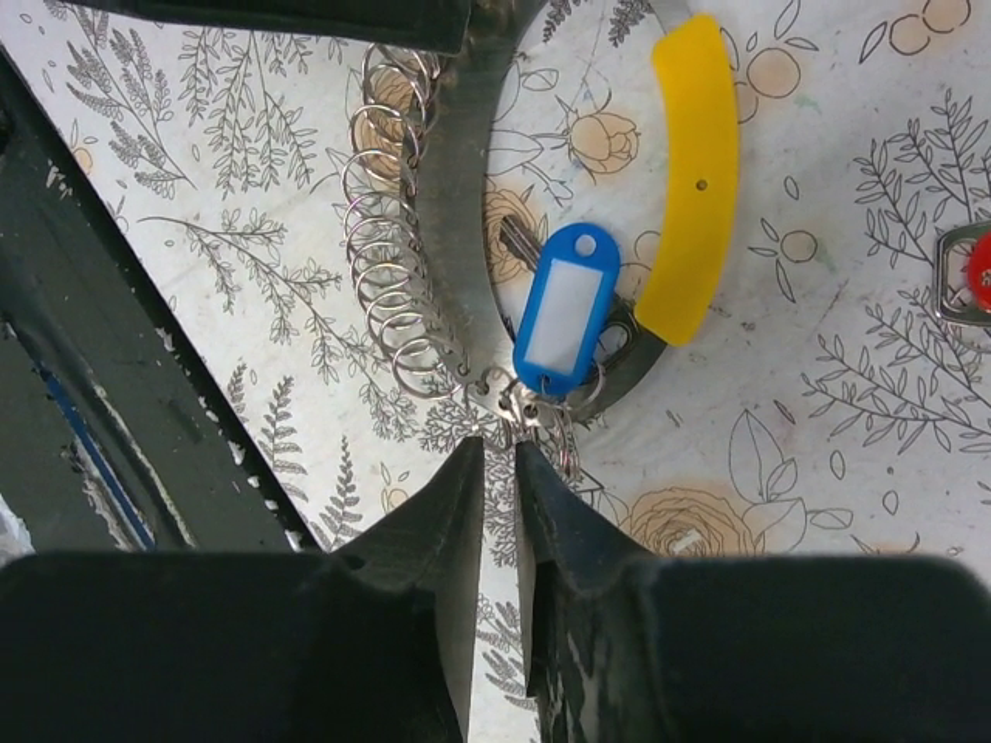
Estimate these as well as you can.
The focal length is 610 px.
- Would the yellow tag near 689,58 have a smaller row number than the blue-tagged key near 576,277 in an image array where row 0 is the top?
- yes
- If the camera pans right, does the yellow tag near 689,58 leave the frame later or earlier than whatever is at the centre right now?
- later
